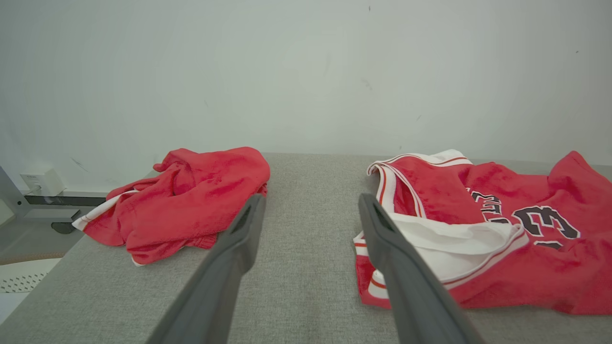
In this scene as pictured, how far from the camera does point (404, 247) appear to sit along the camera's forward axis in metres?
0.071

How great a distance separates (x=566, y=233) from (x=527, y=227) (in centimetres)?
4.8

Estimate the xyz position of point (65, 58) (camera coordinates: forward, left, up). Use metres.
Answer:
(0.563, 0.605, 0.271)

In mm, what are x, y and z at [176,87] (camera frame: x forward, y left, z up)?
(607, 333, 201)

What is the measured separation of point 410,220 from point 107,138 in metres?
0.838

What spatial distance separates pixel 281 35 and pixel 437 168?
1.457 feet

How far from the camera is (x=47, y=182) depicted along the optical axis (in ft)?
2.389

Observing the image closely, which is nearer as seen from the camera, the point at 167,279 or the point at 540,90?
the point at 167,279

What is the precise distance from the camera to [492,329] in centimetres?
16.5

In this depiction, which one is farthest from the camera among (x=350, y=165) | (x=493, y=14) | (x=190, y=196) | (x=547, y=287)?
(x=493, y=14)

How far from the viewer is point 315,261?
216mm

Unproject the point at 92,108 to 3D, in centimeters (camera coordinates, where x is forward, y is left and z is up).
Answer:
(63.4, 59.2, 15.8)

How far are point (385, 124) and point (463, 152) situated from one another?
27.1 centimetres

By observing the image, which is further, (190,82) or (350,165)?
(190,82)

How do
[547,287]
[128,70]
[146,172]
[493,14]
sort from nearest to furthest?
1. [547,287]
2. [493,14]
3. [128,70]
4. [146,172]

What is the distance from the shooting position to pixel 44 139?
0.686 meters

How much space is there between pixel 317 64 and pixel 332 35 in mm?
72

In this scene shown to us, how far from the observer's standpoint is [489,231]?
19.2cm

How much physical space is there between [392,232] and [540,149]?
0.937 metres

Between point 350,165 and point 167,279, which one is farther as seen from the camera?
point 350,165

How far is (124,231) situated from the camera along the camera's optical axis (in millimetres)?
238

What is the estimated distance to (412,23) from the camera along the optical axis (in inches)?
20.72

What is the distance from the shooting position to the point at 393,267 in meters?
0.068
